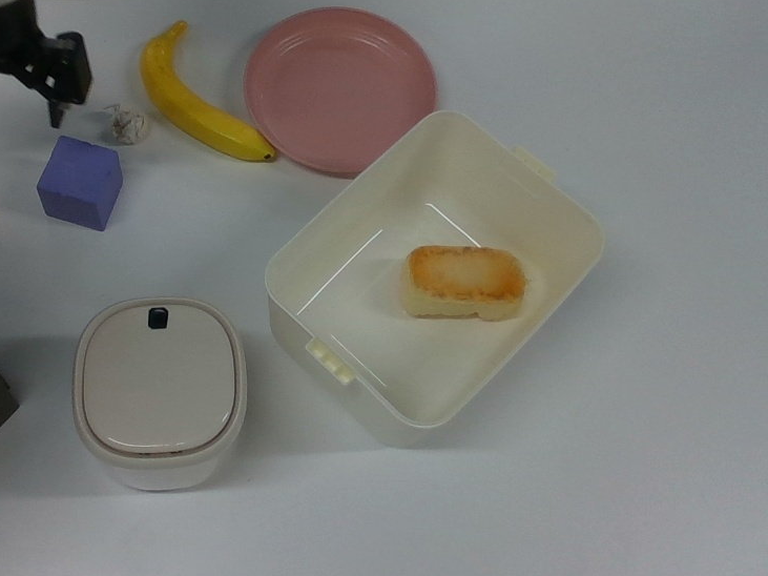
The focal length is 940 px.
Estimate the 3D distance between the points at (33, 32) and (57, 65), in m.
0.033
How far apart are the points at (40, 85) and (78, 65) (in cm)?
3.6
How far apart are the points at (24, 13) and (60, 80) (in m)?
0.095
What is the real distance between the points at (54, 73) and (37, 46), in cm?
5.0
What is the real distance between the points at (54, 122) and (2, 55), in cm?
9.1
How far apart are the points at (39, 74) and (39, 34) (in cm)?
3.6
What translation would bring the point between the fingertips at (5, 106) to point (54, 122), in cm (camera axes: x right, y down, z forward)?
4.5, 1.5, -1.2
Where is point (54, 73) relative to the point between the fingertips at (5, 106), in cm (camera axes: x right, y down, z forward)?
5.0, -2.3, -4.1
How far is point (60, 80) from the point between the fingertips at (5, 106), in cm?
7.1
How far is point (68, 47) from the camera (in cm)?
72.7
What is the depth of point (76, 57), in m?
0.735
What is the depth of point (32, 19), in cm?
70.4
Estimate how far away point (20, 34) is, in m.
0.698
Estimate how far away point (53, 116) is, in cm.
79.6
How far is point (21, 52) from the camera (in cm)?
73.0
